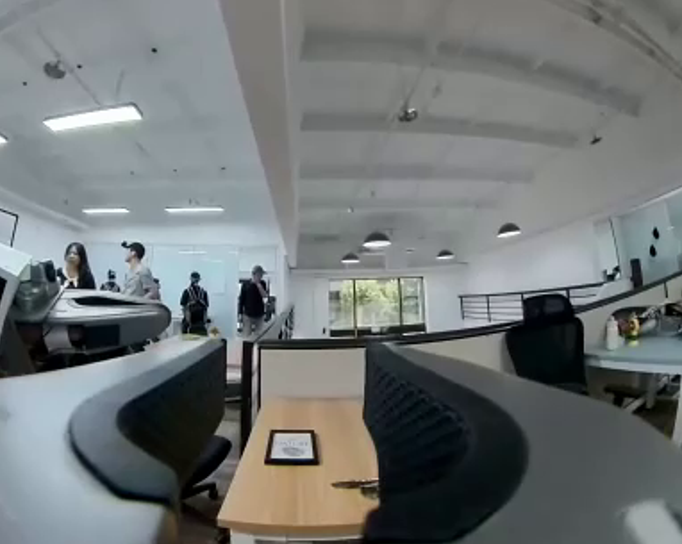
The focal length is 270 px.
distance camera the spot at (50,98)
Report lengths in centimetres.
182.4 centimetres
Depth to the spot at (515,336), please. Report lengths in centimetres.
144.1 centimetres
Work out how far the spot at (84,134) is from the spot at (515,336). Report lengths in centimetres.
570.6 centimetres
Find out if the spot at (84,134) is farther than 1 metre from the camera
yes
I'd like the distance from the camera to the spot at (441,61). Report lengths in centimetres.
236.3 centimetres
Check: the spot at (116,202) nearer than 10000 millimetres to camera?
yes
